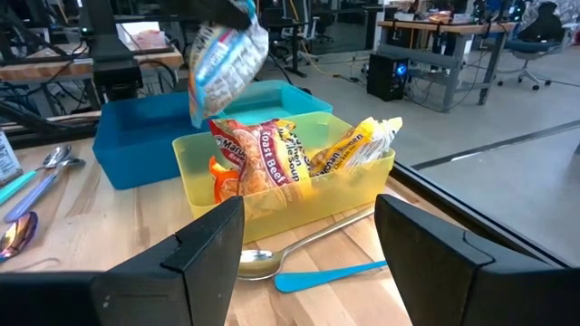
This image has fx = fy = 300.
the red ramen packet near (263, 158) left/right from fingers = left: 4 cm
the blue-and-white snack packet near (227, 54) left/right from fingers = left: 8 cm
the yellow snack bag near (352, 144) left/right from fingers = right: 6 cm
measured depth of the red ramen packet near (263, 158) = 30 cm
fingertips to the yellow snack bag near (352, 144) along approach axis = 23 cm
jaw tips to the blue-and-white snack packet near (227, 54) forward along the approach axis = 23 cm
